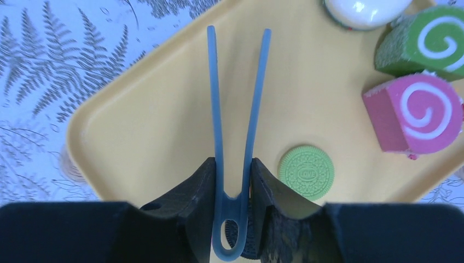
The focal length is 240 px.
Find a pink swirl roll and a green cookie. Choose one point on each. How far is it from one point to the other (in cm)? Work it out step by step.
Pink swirl roll: pixel (418, 115), depth: about 16.3 cm
Green cookie: pixel (306, 172), depth: about 18.7 cm
Difference across the image: about 8.4 cm
Depth difference = 18.7 - 16.3 = 2.4 cm
Straight-line distance = sqrt(difference across the image^2 + depth difference^2) = sqrt(8.4^2 + 2.4^2) = 8.7 cm
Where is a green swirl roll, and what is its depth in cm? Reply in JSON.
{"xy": [424, 47], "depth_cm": 16.5}
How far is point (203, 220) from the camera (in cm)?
8.4
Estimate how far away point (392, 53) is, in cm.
17.6
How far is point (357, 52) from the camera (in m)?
0.199
